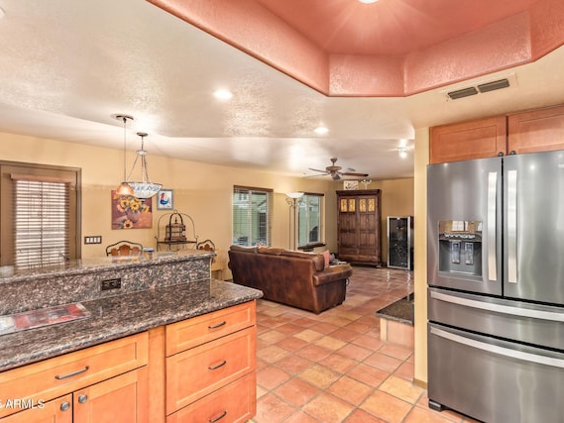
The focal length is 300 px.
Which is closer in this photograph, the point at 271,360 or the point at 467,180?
the point at 467,180

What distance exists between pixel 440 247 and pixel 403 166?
15.3ft

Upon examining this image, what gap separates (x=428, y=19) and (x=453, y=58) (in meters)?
0.32

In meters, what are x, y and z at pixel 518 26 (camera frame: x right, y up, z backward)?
(1.19, 0.93, -1.44)

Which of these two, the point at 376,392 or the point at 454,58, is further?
the point at 376,392

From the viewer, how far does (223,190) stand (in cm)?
648

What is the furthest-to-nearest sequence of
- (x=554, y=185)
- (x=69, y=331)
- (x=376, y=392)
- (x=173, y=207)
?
(x=173, y=207)
(x=376, y=392)
(x=554, y=185)
(x=69, y=331)

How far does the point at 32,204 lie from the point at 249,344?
3.99m

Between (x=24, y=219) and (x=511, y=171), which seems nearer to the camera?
(x=511, y=171)

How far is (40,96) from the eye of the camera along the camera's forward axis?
213 centimetres

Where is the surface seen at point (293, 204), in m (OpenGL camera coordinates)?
(0.34, 0.19, -8.17)

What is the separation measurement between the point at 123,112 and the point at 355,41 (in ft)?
6.18

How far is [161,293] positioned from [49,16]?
5.36 feet

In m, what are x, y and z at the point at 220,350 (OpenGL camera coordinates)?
(-0.39, -0.88, -1.90)

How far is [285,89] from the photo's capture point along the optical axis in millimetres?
1872

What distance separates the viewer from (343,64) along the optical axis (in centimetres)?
190

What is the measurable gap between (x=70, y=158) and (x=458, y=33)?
16.5 ft

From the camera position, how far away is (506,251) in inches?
75.9

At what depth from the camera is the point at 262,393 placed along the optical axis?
2516mm

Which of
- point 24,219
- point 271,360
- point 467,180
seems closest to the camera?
point 467,180

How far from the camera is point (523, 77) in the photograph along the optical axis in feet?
5.33

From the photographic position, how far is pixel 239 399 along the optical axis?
2.01 metres

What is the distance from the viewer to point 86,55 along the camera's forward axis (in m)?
1.55
